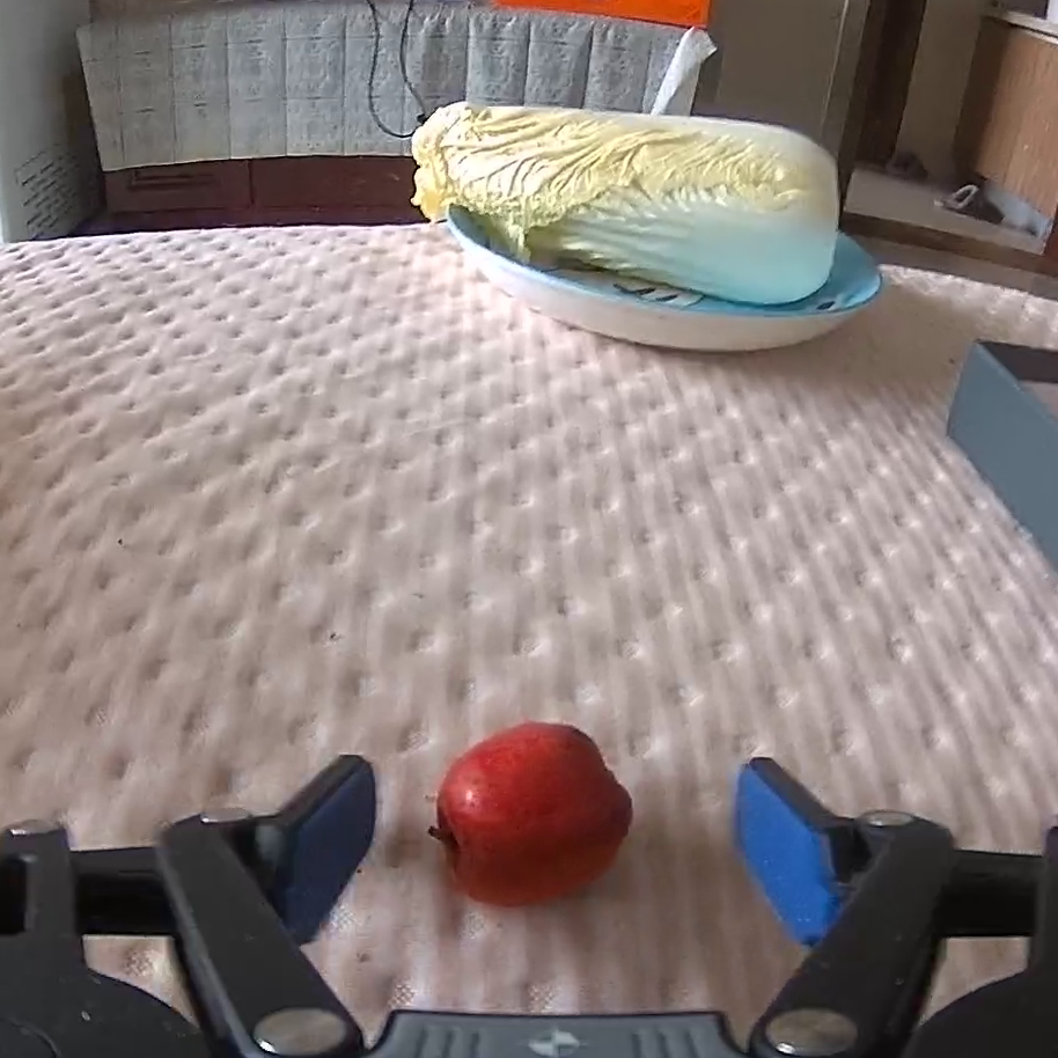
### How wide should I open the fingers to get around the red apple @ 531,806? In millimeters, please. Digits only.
33

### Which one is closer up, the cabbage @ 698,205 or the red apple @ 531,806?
red apple

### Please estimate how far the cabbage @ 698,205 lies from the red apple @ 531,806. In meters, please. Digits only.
0.280

